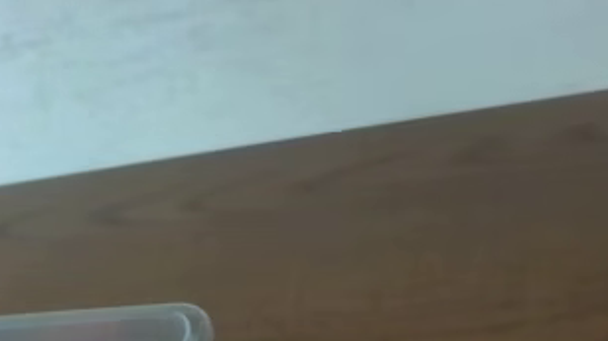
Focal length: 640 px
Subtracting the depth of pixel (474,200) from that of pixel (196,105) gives 17.3 centimetres.
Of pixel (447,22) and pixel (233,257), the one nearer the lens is pixel (233,257).
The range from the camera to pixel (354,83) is 58.7 centimetres.
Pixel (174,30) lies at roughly 59.4 centimetres from the camera.
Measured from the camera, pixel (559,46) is 53.7 centimetres away.
